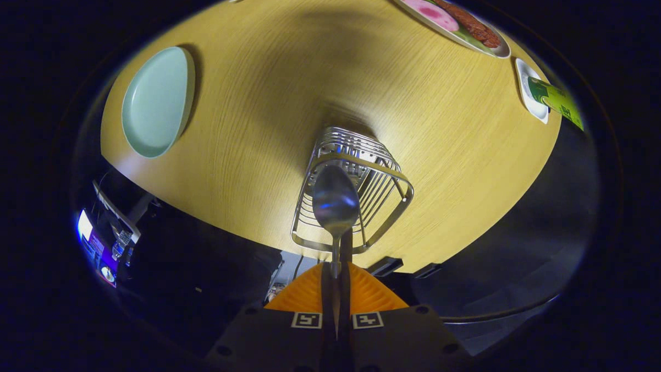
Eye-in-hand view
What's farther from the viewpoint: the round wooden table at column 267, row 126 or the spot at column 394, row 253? spot at column 394, row 253
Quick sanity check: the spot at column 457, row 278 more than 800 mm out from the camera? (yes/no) no
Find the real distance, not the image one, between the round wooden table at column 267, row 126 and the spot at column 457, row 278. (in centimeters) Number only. 62.7
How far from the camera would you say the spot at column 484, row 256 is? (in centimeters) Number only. 34.7
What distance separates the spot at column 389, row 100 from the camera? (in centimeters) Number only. 16.2
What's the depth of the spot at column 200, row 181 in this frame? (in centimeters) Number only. 23.5
